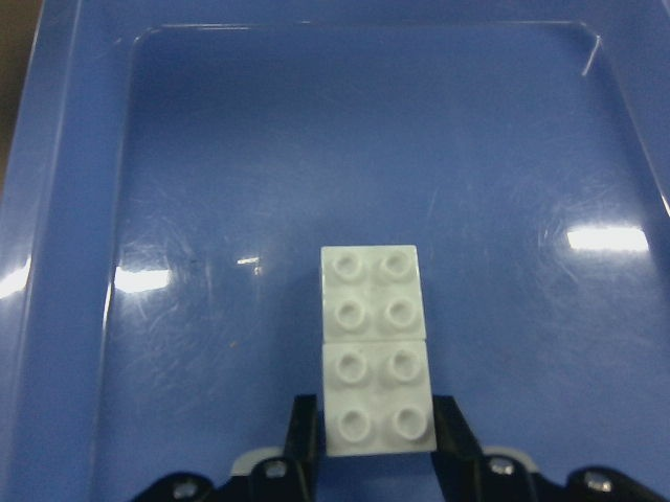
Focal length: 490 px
Query: Gripper-to-large shallow blue plastic tray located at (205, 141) alignment offset, please.
Result: left 6.5 centimetres; up 9.7 centimetres
Query: Does the TCP fall short of the large shallow blue plastic tray after 10 centimetres along its heading? Answer yes or no.
Result: no
